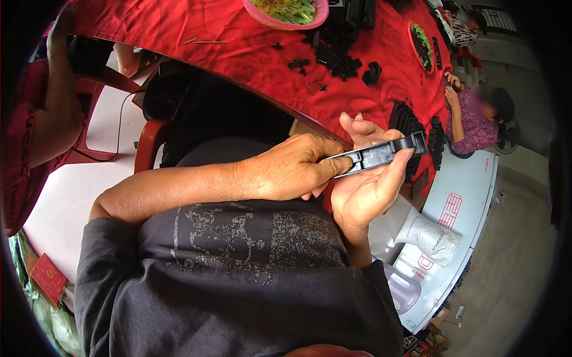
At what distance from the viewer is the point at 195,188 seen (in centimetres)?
17.1

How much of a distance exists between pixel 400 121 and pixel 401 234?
1.593 metres

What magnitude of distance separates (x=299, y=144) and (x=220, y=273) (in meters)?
0.142

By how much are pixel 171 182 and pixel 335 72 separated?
35.6 centimetres

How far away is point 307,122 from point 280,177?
20.1 centimetres

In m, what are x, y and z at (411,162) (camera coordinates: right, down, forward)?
(0.420, -0.065, 0.487)

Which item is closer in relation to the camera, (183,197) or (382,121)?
(183,197)

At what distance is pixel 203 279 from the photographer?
0.117 meters

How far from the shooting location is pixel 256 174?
17.4cm

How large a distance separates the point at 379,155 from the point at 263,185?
0.137 metres

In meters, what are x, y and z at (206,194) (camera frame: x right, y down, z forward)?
(-0.077, 0.012, 0.175)

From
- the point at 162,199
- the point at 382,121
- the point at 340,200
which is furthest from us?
the point at 382,121

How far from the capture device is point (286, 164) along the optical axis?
173 mm

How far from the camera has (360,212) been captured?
0.185 meters

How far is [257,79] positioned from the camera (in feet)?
0.884

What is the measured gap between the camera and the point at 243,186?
17.5 centimetres

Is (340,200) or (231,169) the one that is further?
(340,200)

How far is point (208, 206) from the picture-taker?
0.602 feet

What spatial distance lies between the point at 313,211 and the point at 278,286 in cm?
13.2

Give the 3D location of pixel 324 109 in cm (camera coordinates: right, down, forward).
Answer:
(8.2, -14.4, 33.4)

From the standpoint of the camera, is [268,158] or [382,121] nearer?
[268,158]

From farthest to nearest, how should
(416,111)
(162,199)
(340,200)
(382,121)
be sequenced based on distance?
(416,111), (382,121), (340,200), (162,199)

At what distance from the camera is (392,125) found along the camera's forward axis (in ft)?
1.358
